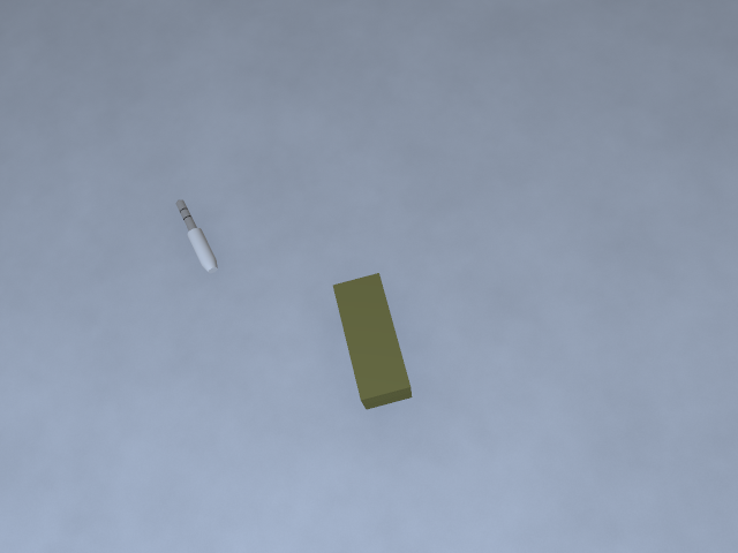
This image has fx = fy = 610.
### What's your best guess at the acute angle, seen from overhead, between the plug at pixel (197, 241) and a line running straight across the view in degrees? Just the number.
61

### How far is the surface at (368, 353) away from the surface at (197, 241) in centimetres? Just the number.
16

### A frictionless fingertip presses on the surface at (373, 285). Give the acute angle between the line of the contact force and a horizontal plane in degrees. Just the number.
90

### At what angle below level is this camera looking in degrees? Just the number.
68

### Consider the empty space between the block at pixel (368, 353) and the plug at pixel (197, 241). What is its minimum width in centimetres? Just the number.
9

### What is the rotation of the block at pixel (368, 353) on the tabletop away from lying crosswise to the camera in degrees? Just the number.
76

